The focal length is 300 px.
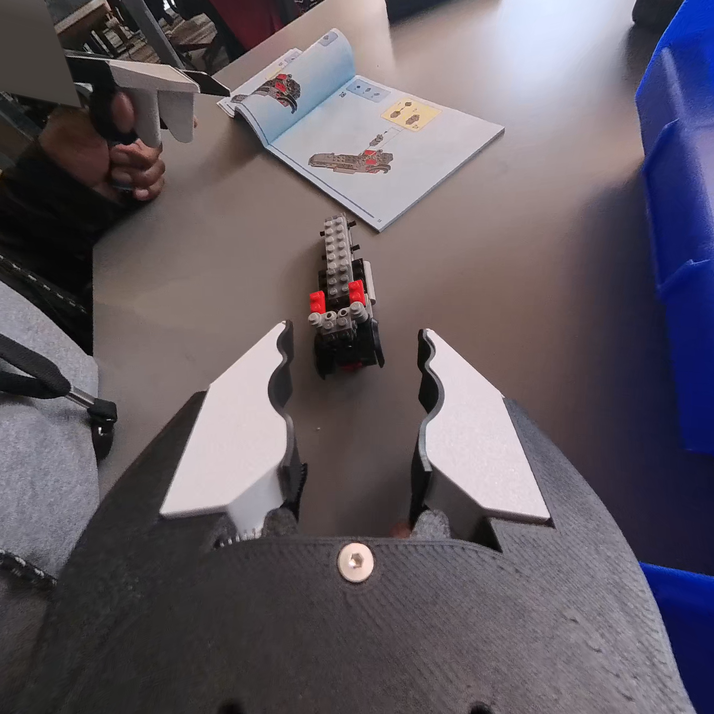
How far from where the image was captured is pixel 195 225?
0.970 feet

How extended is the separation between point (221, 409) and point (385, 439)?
0.316 feet

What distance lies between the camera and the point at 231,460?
0.071 meters

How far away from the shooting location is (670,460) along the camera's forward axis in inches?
4.85

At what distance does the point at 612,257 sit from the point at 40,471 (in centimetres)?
35.4

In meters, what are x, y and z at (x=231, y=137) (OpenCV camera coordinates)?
(-0.146, -0.257, 0.350)

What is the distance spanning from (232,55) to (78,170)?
1.304 meters

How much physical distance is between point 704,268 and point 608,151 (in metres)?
0.142

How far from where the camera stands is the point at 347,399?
175mm

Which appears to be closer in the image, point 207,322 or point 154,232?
point 207,322

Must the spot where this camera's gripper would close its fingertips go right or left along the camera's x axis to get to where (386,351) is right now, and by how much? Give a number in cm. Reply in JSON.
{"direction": "right", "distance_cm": 1.9}

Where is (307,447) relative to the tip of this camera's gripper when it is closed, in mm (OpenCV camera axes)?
(-27, 66, 17)

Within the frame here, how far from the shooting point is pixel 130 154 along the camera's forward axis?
30.5 centimetres

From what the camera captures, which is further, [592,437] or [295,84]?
[295,84]

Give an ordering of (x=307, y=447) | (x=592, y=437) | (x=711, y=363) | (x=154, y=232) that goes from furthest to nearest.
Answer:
(x=154, y=232), (x=307, y=447), (x=592, y=437), (x=711, y=363)

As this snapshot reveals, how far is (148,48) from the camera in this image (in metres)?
3.559

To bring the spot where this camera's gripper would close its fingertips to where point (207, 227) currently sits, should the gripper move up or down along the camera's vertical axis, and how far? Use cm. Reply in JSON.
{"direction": "up", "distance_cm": 11.0}

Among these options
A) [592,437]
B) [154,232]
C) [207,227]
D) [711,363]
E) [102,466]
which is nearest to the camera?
[711,363]

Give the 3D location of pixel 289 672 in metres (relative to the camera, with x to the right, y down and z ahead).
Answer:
(-0.009, 0.042, 0.040)

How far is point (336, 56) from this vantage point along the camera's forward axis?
0.973 feet

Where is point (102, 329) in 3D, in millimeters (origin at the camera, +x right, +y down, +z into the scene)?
(-230, -25, 271)

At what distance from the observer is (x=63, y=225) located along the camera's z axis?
0.321 m

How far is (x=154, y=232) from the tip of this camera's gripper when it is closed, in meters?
0.288

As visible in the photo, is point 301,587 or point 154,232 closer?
point 301,587

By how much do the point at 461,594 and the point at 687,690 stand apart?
83 mm

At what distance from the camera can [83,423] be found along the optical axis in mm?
216

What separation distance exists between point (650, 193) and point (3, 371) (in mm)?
362
